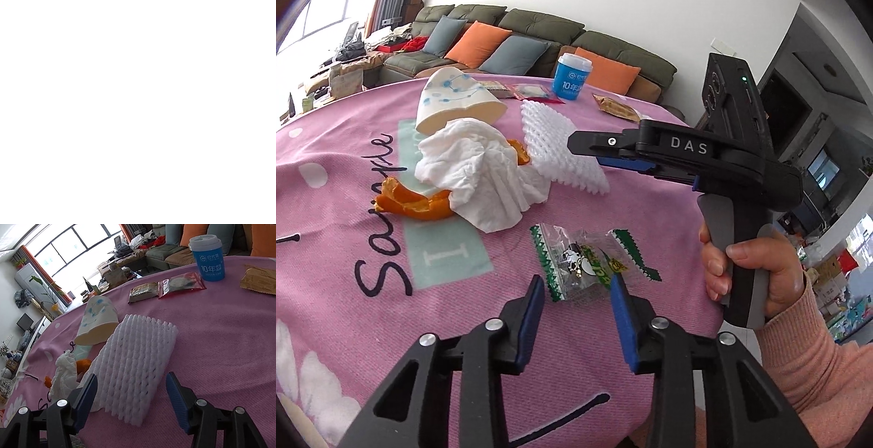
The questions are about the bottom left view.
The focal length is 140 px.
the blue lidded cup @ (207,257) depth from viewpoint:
18 centimetres
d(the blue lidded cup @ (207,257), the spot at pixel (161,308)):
12 centimetres
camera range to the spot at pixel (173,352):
15 centimetres
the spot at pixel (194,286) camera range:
21 centimetres
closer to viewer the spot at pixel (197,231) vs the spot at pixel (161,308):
the spot at pixel (161,308)
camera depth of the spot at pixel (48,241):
307 centimetres
